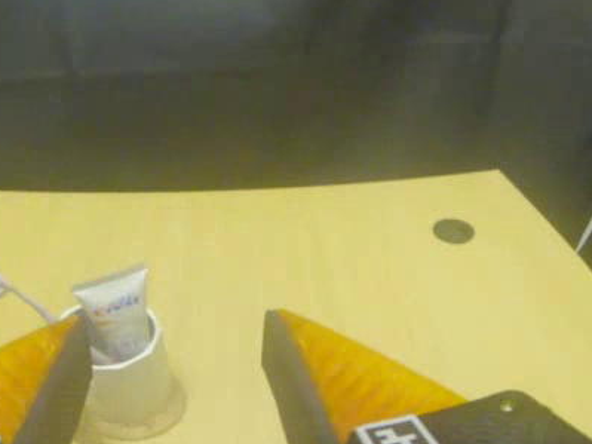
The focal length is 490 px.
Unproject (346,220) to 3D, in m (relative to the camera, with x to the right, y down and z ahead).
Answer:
(0.066, 0.000, 0.625)

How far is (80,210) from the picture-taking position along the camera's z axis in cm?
63.0

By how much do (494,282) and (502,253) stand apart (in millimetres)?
60

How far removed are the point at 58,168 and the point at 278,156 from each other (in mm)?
367

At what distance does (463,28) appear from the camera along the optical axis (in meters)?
0.609

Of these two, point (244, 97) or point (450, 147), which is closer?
point (244, 97)

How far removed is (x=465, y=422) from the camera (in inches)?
3.51

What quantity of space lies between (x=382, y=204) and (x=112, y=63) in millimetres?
454

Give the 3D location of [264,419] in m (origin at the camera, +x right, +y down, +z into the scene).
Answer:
(-0.014, 0.190, 0.373)

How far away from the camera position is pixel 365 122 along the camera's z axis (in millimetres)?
687

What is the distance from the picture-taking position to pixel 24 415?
8.9cm

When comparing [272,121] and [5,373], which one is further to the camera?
[272,121]

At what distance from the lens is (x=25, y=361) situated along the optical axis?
0.112 meters

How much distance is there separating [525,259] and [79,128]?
26.68 inches

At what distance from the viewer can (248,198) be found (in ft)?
2.207

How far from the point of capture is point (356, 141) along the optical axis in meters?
0.706

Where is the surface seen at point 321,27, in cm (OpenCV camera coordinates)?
(4.5, -29.2, 59.9)

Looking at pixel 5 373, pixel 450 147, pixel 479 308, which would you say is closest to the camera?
pixel 5 373

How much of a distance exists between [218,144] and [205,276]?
0.871 ft

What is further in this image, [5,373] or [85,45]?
[85,45]

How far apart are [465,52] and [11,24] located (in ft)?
2.302

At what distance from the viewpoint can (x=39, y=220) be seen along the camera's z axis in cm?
59.5

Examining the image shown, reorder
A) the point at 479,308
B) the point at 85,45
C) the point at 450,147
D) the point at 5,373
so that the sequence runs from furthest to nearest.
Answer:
the point at 450,147 → the point at 85,45 → the point at 479,308 → the point at 5,373
